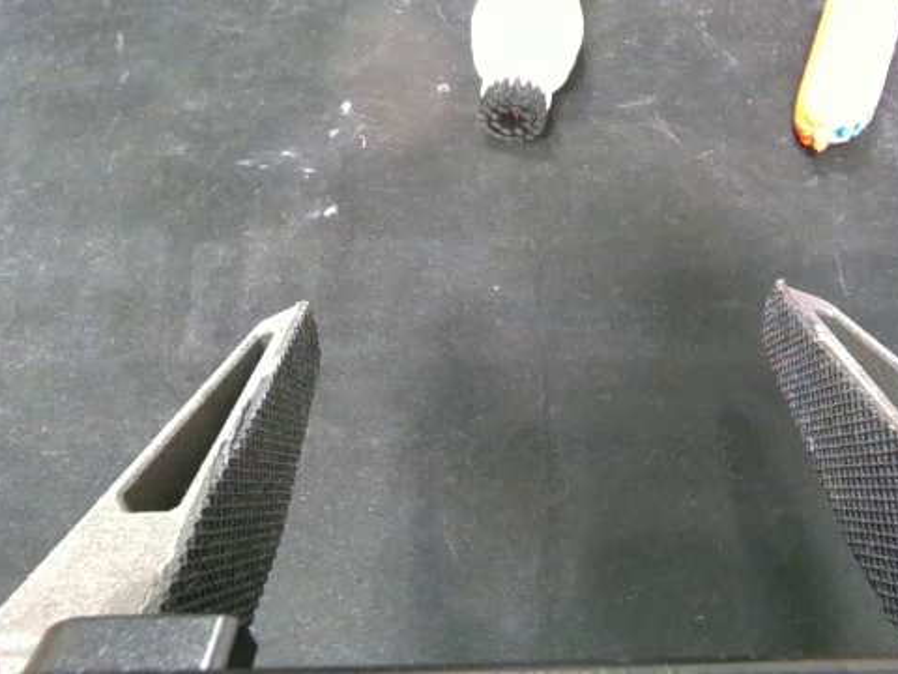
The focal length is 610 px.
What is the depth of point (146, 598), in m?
0.07
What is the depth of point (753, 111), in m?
0.24
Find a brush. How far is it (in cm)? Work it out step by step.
Pixel: (524, 55)
Edge pixels: (476, 71), (571, 71)
Span in pixels = 571 − 476 = 95 px
Physical span ≈ 3.7 cm
Depth = focal length × physical span ÷ span in pixels = 610 × 3.7 ÷ 95 = 23.8 cm
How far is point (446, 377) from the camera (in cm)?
20.1
